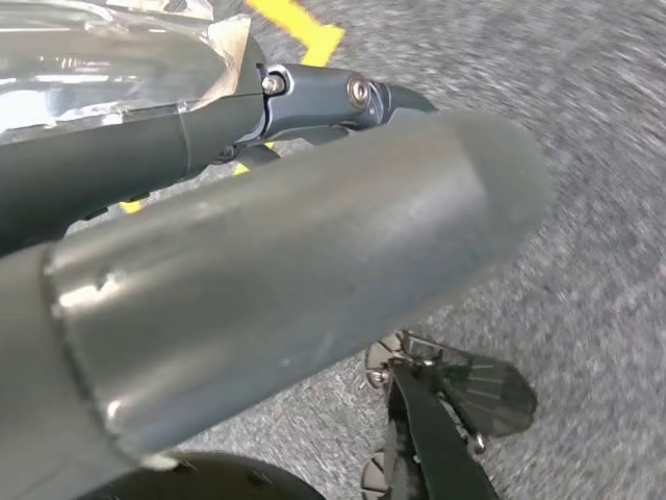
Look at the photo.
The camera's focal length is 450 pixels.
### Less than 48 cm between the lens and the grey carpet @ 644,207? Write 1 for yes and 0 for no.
1

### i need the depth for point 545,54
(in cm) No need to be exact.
Roughly 29 cm from the viewpoint.

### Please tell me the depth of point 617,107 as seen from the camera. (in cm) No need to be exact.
27 cm, roughly.

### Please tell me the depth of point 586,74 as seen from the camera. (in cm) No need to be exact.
Estimated at 27 cm.

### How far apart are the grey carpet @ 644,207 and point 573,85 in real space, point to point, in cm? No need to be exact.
Around 9 cm.

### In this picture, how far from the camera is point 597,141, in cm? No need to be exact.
It's 27 cm away.

